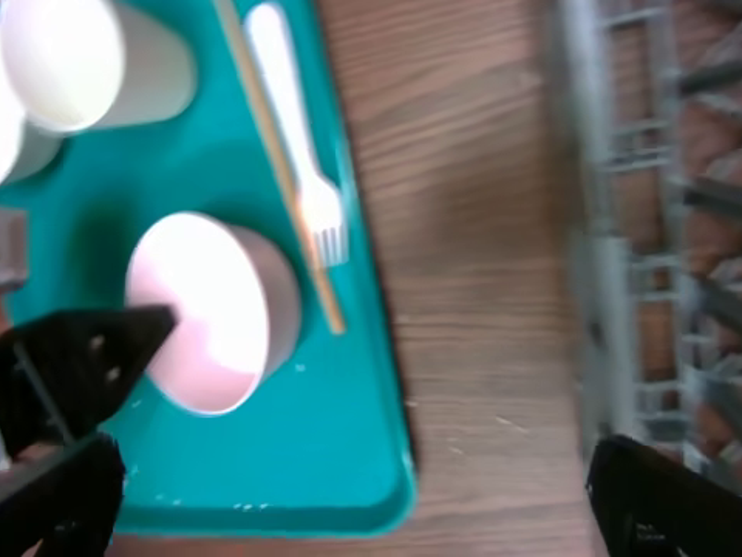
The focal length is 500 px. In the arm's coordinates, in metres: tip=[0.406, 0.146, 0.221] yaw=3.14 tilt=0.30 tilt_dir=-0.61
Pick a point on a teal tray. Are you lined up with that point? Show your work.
Teal tray: at (289, 469)
Where the gripper would land: (449, 241)
Error right in the picture ≈ -0.108 m
Error up in the picture ≈ -0.179 m
Picture right, in the arm's axes = (cos(yaw), sin(yaw)) = (cos(3.14), sin(3.14)) = (-1.000, 0.002)
Picture up, in the arm's axes = (-sin(yaw), cos(yaw)) = (-0.002, -1.000)
Move = error right · picture right + error up · picture up = -0.108 · (-1.000, 0.002) + (-0.179) · (-0.002, -1.000) = (0.108, 0.179) m
Goal = tip + move = (0.406, 0.146) + (0.108, 0.179) = (0.514, 0.325) m
Distance to move = √(0.108² + 0.179²) = 0.209 m
Lined up (within 0.02 m)? 0.209 ≥ 0.02, so no
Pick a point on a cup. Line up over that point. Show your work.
Cup: at (98, 62)
Where the gripper would land: (449, 241)
Error right in the picture ≈ -0.169 m
Error up in the picture ≈ 0.097 m
Picture right, in the arm's axes = (cos(yaw), sin(yaw)) = (cos(3.14), sin(3.14)) = (-1.000, 0.002)
Picture up, in the arm's axes = (-sin(yaw), cos(yaw)) = (-0.002, -1.000)
Move = error right · picture right + error up · picture up = -0.169 · (-1.000, 0.002) + 0.097 · (-0.002, -1.000) = (0.169, -0.097) m
Goal = tip + move = (0.406, 0.146) + (0.169, -0.097) = (0.575, 0.049) m
Distance to move = √(0.169² + (-0.097)²) = 0.195 m
Lined up before moving (within 0.02 m)? 0.195 ≥ 0.02, so no
